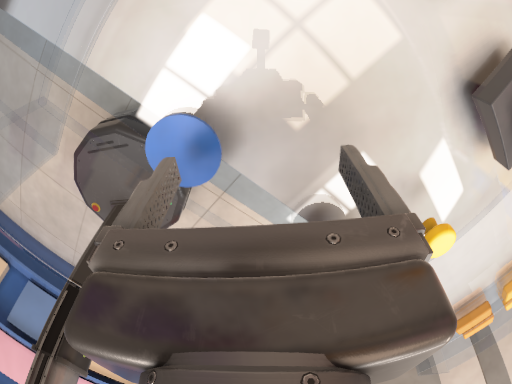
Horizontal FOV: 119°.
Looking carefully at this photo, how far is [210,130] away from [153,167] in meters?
0.063

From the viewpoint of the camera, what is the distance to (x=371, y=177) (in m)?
0.118

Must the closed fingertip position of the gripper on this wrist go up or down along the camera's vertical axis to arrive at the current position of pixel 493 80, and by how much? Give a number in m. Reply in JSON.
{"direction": "up", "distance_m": 0.086}

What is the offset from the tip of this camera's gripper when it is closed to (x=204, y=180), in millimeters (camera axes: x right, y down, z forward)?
(-45, 10, 44)

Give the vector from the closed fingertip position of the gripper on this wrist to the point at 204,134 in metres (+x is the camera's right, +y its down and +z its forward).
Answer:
(-0.041, -0.025, 0.021)

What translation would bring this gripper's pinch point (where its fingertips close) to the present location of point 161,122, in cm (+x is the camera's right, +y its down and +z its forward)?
(-7.5, -3.5, 1.4)

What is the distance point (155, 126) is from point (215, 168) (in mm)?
60

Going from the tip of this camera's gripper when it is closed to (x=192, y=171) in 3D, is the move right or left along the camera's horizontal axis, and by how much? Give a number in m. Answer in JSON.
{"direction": "left", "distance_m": 0.055}

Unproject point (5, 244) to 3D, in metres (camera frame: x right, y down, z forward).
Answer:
(-2.067, 0.433, 1.236)

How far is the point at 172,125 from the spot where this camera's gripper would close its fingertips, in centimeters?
7.5

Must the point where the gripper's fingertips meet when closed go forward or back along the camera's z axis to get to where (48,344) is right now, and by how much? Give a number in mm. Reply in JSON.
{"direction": "forward", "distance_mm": 217}

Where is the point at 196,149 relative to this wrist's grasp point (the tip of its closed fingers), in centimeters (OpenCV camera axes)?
(-4.9, -1.4, 2.8)

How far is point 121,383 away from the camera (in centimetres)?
127.3

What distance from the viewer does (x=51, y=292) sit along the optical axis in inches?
52.24

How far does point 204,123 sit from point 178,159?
0.039 meters

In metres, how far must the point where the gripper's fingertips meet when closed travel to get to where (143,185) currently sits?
0.075

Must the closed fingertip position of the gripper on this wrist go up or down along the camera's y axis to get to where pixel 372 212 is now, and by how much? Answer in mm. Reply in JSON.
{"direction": "down", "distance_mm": 29}

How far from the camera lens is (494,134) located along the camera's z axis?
0.524ft

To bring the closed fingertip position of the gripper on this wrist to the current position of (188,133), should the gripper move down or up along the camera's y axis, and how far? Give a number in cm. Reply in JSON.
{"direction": "up", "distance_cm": 2.6}

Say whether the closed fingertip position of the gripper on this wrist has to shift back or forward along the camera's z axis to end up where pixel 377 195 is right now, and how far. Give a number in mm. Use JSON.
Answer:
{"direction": "back", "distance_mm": 56}
